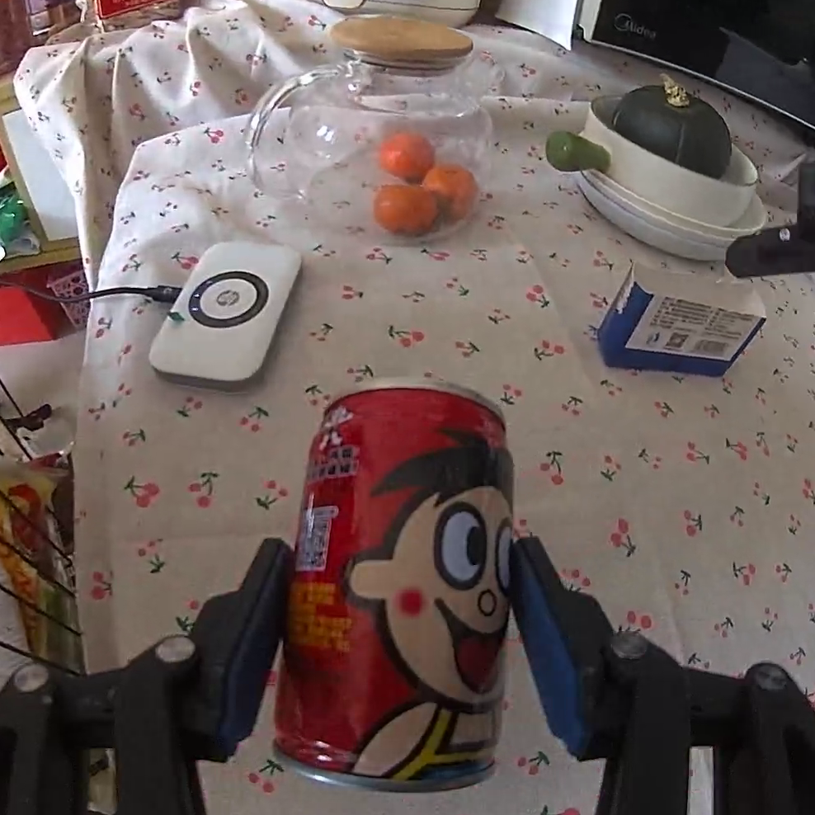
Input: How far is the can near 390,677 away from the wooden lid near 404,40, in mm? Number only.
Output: 292
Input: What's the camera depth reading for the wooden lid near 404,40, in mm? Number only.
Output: 222
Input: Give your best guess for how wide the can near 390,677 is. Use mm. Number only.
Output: 44
